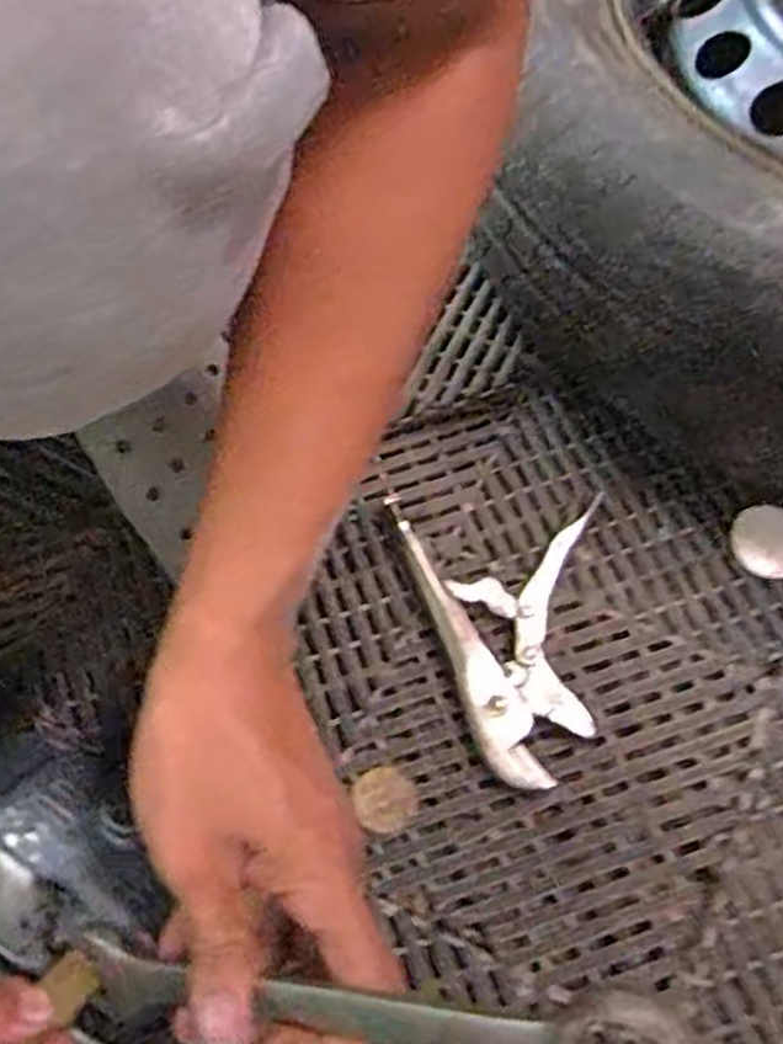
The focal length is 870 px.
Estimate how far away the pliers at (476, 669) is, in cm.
50.4
